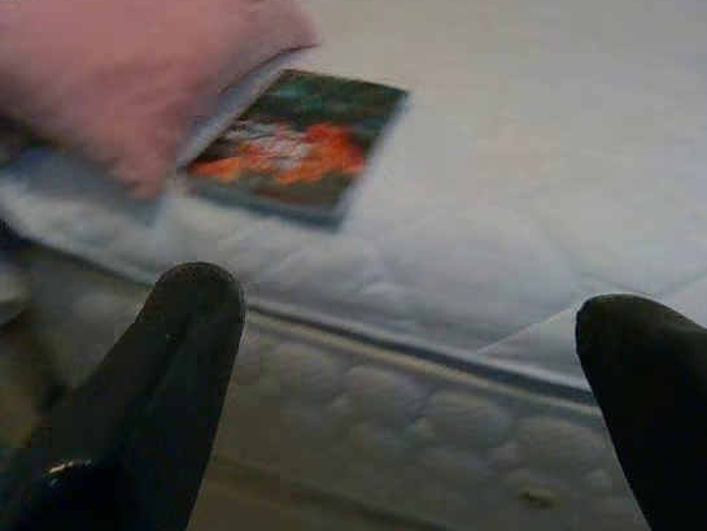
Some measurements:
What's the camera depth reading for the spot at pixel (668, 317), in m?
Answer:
0.083 m.
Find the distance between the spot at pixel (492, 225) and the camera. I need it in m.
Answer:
0.399 m.
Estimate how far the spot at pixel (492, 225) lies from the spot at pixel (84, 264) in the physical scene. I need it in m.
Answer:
0.347 m.
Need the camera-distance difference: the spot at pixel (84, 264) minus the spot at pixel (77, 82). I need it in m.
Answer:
0.064 m.
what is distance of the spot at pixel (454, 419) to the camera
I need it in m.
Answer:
0.412 m.
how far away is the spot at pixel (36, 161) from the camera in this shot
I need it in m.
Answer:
0.465 m.
